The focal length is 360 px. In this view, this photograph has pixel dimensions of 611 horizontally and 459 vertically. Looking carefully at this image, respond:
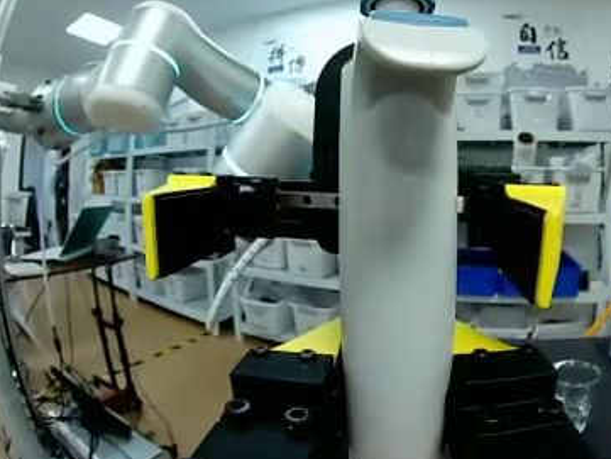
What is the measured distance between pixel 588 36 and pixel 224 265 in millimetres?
3187

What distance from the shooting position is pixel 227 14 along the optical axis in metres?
2.840

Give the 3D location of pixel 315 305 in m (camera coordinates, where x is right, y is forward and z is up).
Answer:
(0.055, 2.418, -0.519)

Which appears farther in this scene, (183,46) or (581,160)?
(581,160)

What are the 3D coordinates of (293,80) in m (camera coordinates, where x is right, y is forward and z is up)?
(-0.134, 2.697, 1.175)

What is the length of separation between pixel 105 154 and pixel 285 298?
248.6 centimetres

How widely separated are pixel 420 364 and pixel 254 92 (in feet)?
1.958

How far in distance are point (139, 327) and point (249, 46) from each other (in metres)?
2.546

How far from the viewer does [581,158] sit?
121.4 centimetres

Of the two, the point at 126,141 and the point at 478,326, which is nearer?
the point at 478,326

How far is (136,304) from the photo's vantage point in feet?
10.200

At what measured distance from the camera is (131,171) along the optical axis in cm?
305.7

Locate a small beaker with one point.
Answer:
(576, 390)

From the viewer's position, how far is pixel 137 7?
426mm

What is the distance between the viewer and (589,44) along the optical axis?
1.571 meters

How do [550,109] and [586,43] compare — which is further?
[586,43]

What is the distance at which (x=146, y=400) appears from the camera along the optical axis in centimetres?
158.7

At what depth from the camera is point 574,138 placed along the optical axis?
133.1 centimetres
